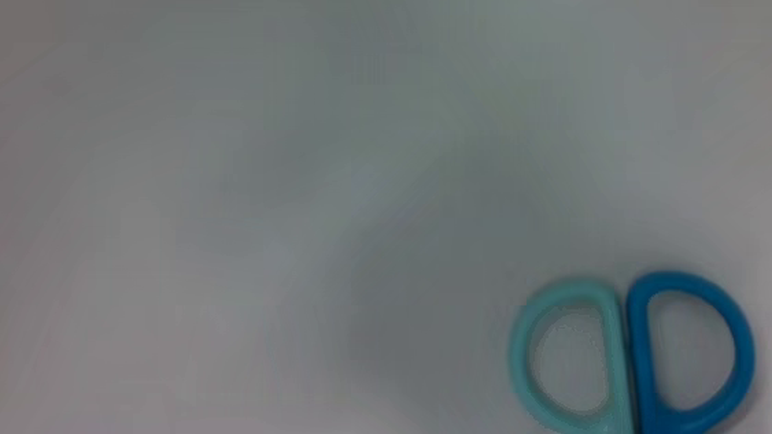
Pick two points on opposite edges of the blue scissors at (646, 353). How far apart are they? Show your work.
True size ≈ 5.4 cm
Edges: (509, 353), (754, 353)
Size in the image = 754 - 509 = 245 px
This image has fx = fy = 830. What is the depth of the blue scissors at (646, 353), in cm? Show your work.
Distance = focal length × true size / size in the image = 830 × 5.4 / 245 = 18.3 cm
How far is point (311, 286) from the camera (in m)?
0.20
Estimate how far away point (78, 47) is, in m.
0.20
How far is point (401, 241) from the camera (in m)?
0.20
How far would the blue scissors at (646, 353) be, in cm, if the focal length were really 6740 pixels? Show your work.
Distance = focal length × true size / size in the image = 6740 × 5.4 / 245 = 148.6 cm
